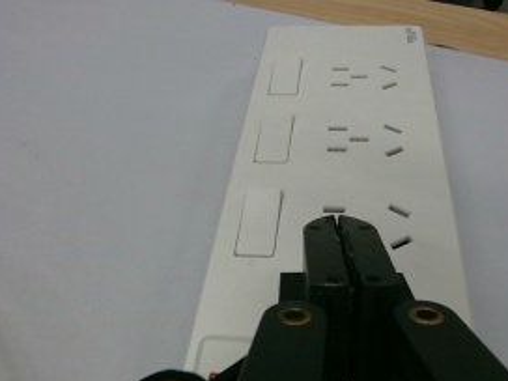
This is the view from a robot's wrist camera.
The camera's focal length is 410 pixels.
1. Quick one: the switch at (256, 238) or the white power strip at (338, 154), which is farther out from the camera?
the white power strip
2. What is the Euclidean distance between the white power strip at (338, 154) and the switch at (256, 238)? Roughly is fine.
around 5 cm
